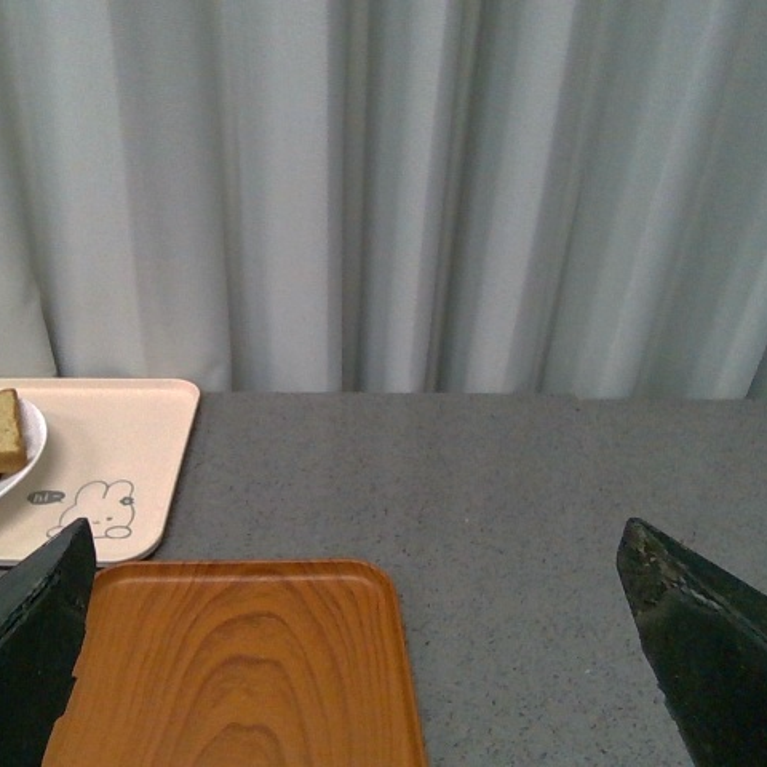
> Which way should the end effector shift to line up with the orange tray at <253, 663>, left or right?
Left
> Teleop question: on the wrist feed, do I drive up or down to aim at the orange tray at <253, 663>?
Down
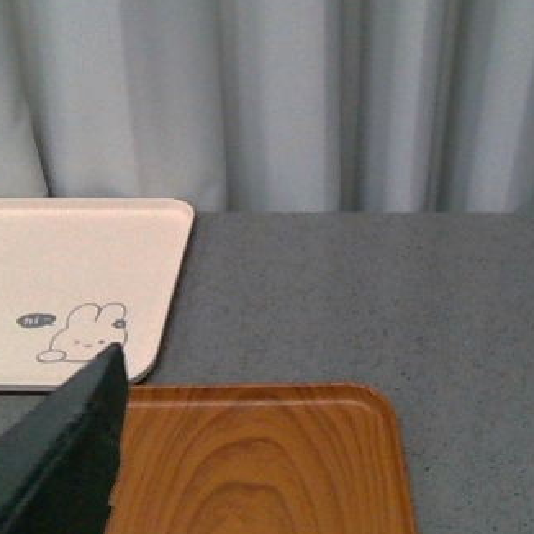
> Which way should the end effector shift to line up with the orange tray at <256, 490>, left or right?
Left
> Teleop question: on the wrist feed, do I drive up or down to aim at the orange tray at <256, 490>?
Down
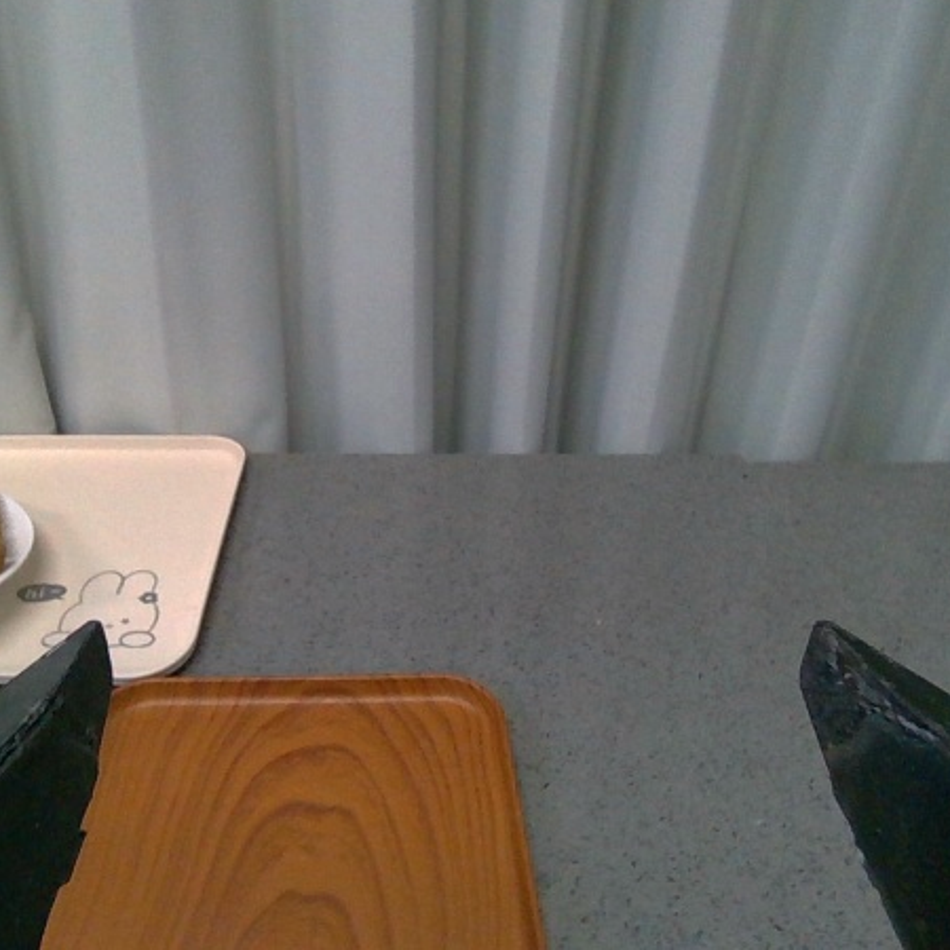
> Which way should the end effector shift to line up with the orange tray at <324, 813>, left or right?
Left
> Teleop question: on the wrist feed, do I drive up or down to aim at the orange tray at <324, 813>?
Down
